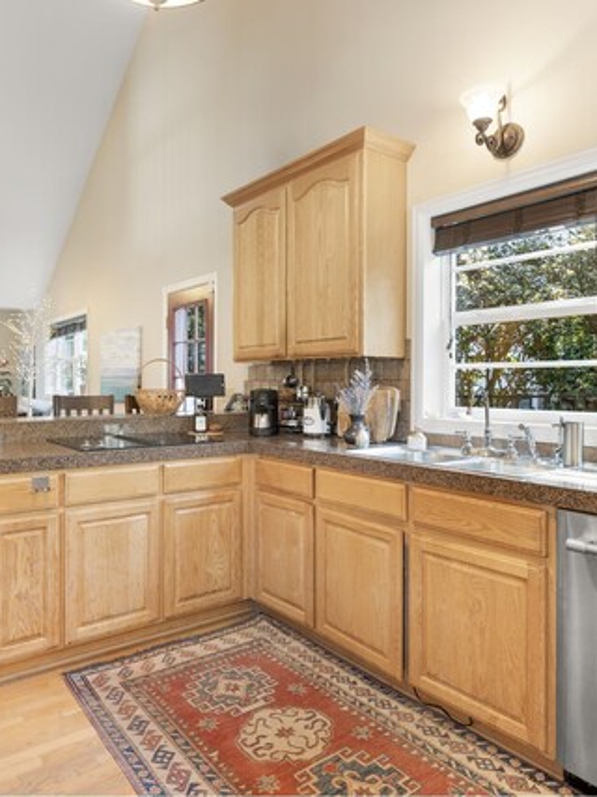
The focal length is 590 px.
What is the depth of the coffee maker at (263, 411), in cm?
338.7
